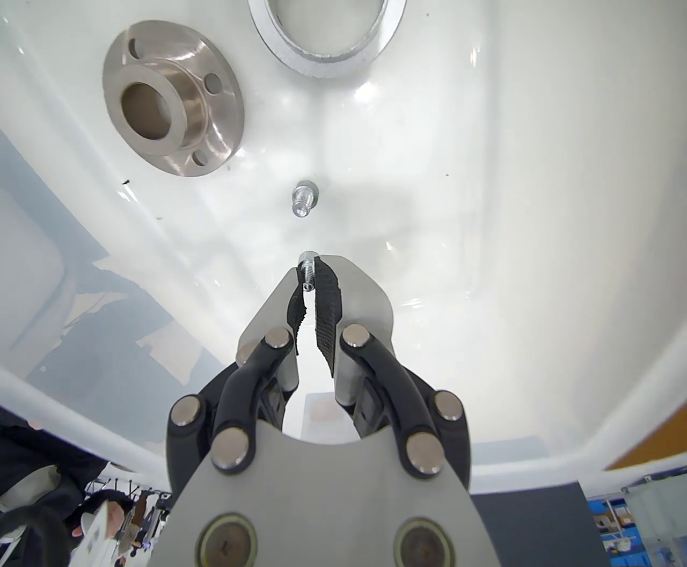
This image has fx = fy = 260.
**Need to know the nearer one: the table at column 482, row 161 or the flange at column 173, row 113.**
the flange

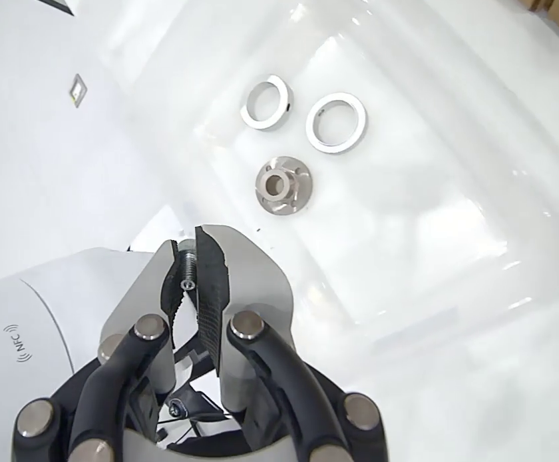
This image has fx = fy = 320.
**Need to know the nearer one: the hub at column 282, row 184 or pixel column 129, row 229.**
the hub at column 282, row 184

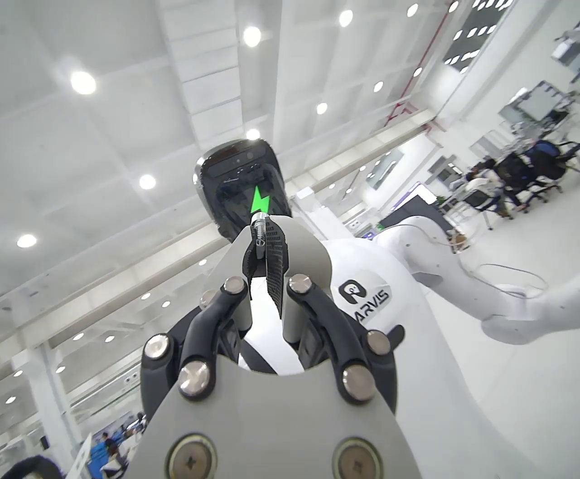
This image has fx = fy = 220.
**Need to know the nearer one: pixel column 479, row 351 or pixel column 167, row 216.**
pixel column 479, row 351

